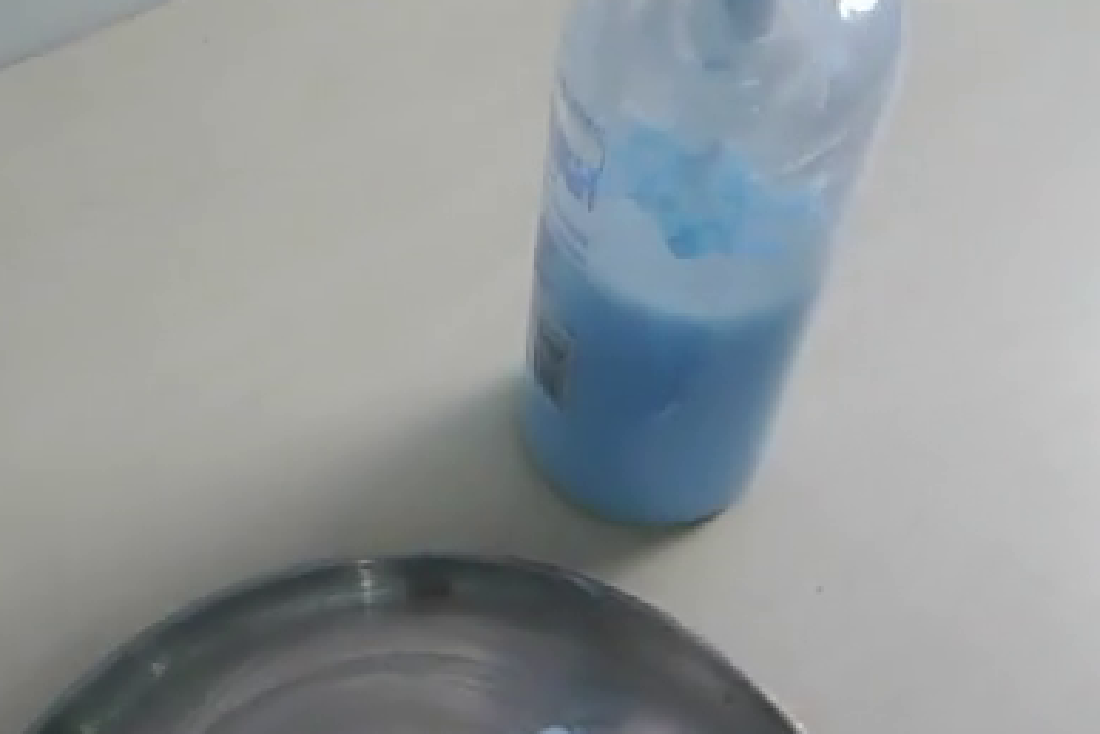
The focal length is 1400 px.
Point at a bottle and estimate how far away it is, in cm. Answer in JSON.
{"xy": [731, 35], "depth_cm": 32.5}
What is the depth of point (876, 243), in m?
0.538
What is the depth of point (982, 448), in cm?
48.3
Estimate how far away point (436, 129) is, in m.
0.571
